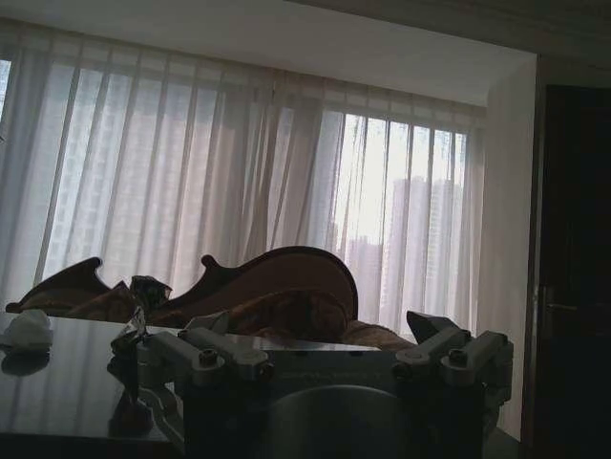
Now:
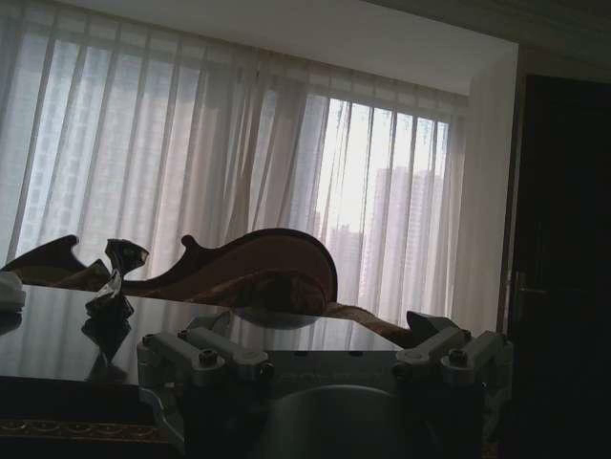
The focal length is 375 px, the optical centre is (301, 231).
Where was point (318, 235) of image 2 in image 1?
[337, 251]
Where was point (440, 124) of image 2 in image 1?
[458, 136]
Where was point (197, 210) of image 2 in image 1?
[216, 229]
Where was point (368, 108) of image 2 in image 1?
[384, 122]
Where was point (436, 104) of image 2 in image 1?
[453, 116]
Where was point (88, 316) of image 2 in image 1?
[113, 355]
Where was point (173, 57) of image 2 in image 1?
[191, 80]
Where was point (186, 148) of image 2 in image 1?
[205, 168]
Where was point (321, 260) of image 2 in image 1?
[340, 277]
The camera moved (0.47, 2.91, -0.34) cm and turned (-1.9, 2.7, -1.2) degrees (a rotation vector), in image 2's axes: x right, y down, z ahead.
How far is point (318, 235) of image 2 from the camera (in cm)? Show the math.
Match in image 1: (337, 251)
Lens distortion: small
Corrected for the turn = (337, 251) rotated by (1.9, -2.7, 1.2) degrees = (319, 239)
Disparity in y = 239 - 235 = 4 px, too small to triangulate
Estimated depth ~ 271.7 cm
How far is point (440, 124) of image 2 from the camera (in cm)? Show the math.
Match in image 1: (458, 136)
Lens distortion: small
Corrected for the turn = (458, 136) rotated by (1.9, -2.7, 1.2) degrees = (441, 128)
Disparity in y = 128 - 124 = 4 px, too small to triangulate
Estimated depth ~ 299.4 cm
